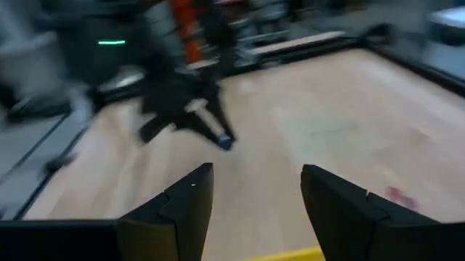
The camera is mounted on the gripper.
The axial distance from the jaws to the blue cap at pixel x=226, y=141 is 22 centimeters.
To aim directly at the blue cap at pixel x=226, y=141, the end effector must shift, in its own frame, down.
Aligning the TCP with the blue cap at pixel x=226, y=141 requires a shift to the left.
